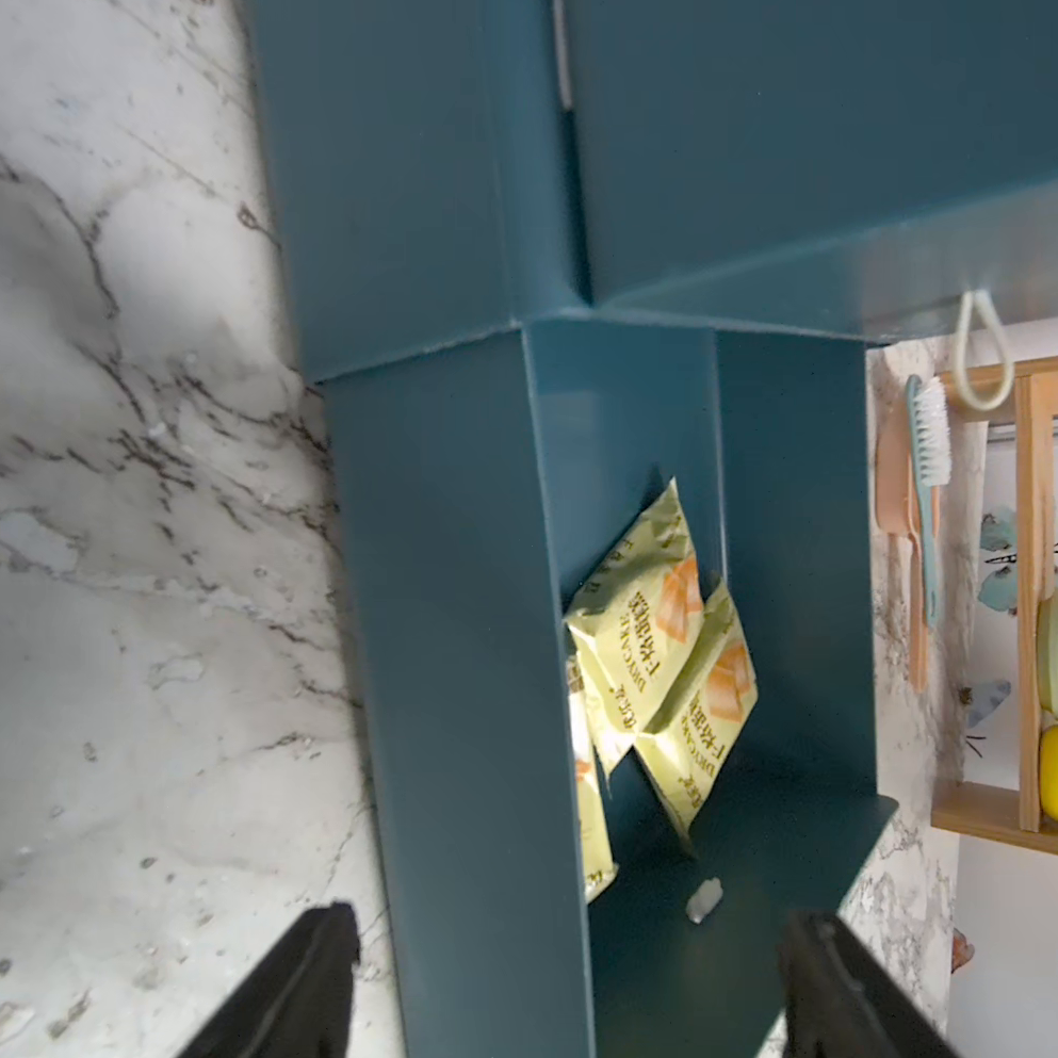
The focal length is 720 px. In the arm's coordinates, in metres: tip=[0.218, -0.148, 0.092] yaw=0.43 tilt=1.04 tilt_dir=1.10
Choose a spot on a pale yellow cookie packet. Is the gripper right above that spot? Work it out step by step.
Pale yellow cookie packet: pixel (632, 616)
Where the gripper would land: (244, 835)
Error right in the picture ≈ 0.103 m
Error up in the picture ≈ 0.040 m
Picture right, in the arm's axes = (cos(yaw), sin(yaw)) = (cos(0.43), sin(0.43)) = (0.909, 0.417)
Picture up, in the arm's axes = (-sin(yaw), cos(yaw)) = (-0.417, 0.909)
Move = error right * picture right + error up * picture up = 0.103 * (0.909, 0.417) + 0.040 * (-0.417, 0.909) = (0.077, 0.079) m
Target = tip + move = (0.218, -0.148) + (0.077, 0.079) = (0.295, -0.069) m
Length of the move = sqrt(0.077^2 + 0.079^2) = 0.110 m
Lined up (within 0.02 m)? 0.110 >= 0.02, so no
